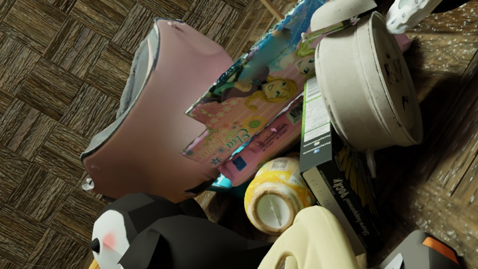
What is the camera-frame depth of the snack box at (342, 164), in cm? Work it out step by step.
Opposite edges: (311, 78), (371, 254)
Actual span across the line of sight ≈ 14.7 cm
Span in pixels = sqrt((371 - 311)^2 + (254 - 78)^2) = 186 px
Focal length ≈ 610 px
Distance from the camera = focal length * actual span / span in pixels = 610 * 14.7 / 186 = 48.2 cm
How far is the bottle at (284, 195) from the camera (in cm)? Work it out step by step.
Opposite edges: (245, 212), (299, 162)
Actual span across the line of sight ≈ 7.2 cm
Span in pixels = sqrt((299 - 245)^2 + (212 - 162)^2) = 74 px
Distance from the camera = focal length * actual span / span in pixels = 610 * 7.2 / 74 = 59.4 cm
